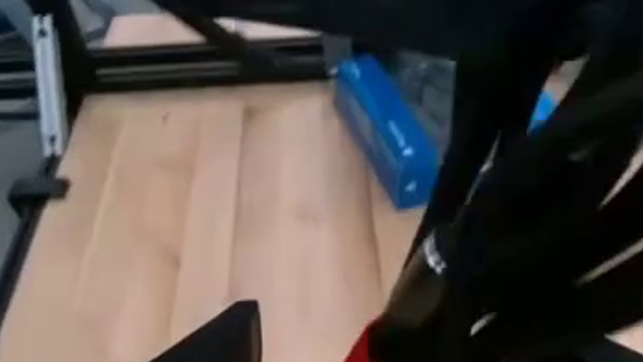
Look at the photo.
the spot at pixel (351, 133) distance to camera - 26.6 inches.
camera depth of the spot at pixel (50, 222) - 23.8 inches.
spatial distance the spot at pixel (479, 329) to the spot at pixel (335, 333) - 17.1 inches.
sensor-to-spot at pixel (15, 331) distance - 20.2 inches.
